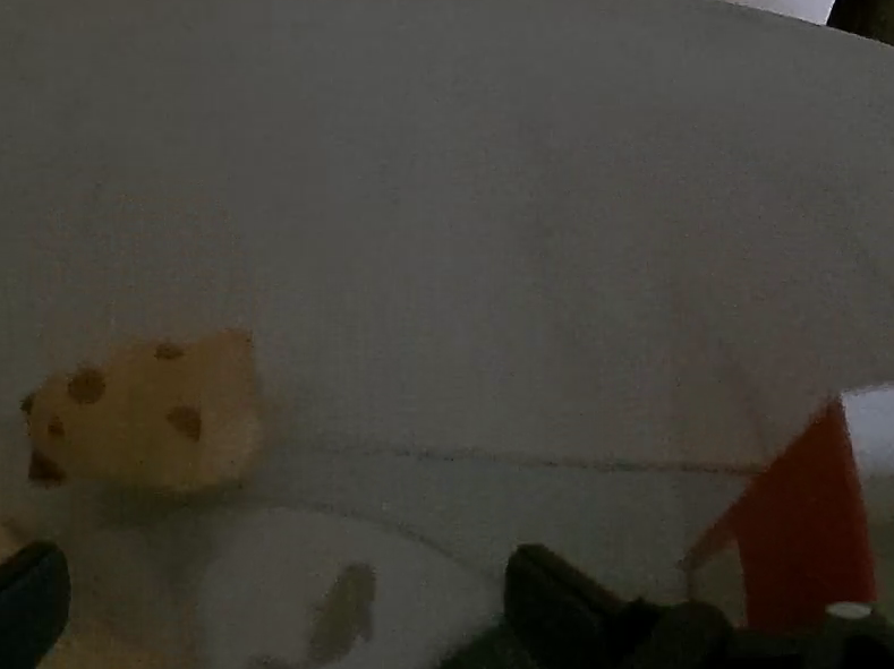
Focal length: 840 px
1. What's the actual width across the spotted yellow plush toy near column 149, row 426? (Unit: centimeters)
Approximately 4.2 centimeters.
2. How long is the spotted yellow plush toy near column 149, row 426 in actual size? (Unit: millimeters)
It's 68 millimeters long.
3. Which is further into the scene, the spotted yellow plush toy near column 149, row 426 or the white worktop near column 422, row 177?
The white worktop, by depth.
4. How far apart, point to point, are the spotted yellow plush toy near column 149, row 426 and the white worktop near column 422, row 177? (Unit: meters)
approx 0.160 meters
